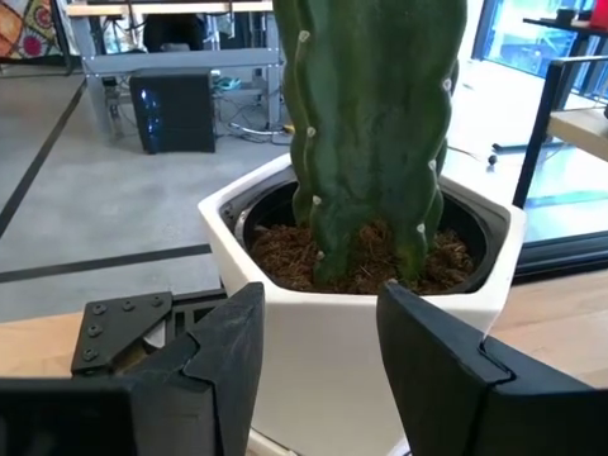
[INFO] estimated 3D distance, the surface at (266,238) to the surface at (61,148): 296.0 centimetres
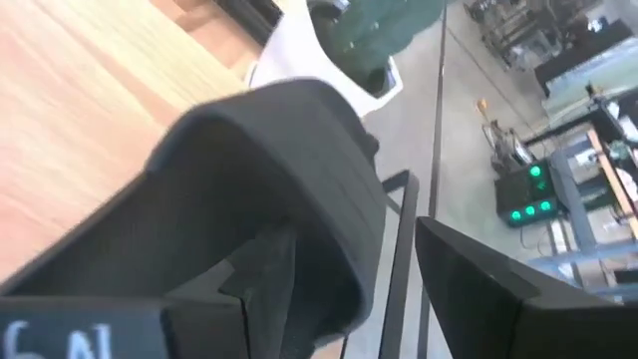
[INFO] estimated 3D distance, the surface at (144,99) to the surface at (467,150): 324.4 centimetres
